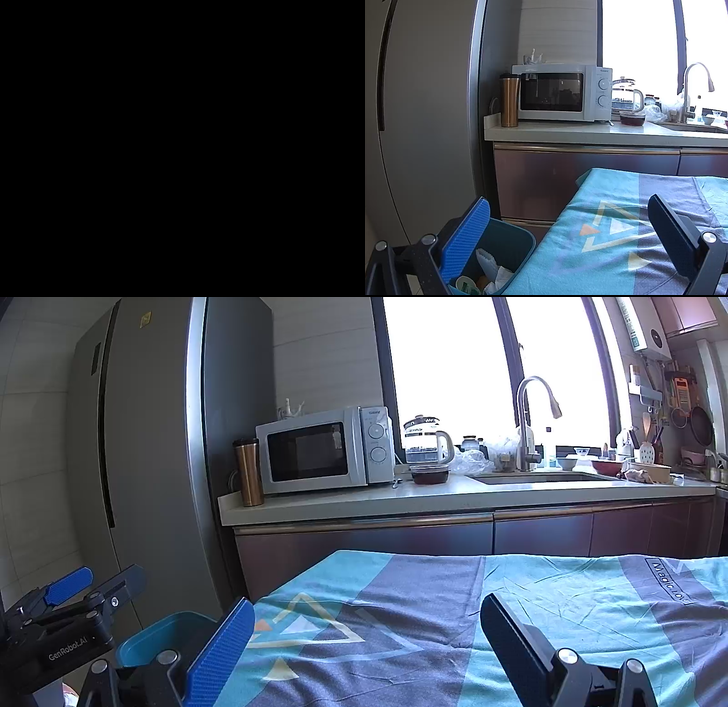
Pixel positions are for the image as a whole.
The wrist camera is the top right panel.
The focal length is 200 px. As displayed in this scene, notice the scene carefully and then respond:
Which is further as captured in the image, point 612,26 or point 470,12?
point 612,26

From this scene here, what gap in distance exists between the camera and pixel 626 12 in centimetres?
111.4

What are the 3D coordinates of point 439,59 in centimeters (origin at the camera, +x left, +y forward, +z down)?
(37.2, 55.2, -29.2)

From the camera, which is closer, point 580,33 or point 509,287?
point 509,287

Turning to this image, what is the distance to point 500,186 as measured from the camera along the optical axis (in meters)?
0.746

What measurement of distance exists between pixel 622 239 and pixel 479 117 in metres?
0.601

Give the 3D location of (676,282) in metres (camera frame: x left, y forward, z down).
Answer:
(-0.150, 0.158, 0.169)

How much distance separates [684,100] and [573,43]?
2.683 feet

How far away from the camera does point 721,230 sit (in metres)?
0.220

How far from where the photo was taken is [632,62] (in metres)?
1.207

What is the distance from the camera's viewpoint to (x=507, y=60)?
37.47 inches

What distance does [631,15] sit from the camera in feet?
3.659

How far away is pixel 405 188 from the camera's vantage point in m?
0.696

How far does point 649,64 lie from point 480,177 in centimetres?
130.6

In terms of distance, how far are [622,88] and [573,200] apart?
869 millimetres

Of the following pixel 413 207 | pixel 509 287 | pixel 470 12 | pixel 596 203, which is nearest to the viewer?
pixel 509 287

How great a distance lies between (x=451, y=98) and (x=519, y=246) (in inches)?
19.26

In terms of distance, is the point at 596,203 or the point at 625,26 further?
the point at 625,26

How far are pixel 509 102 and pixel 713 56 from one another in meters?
1.719

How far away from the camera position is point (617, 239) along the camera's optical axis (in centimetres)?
26.0

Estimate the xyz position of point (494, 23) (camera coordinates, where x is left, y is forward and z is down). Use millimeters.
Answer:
(230, 690, -510)

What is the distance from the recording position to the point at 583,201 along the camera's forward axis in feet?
1.209

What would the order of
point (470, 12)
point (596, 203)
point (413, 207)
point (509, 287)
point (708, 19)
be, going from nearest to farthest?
1. point (509, 287)
2. point (596, 203)
3. point (470, 12)
4. point (413, 207)
5. point (708, 19)
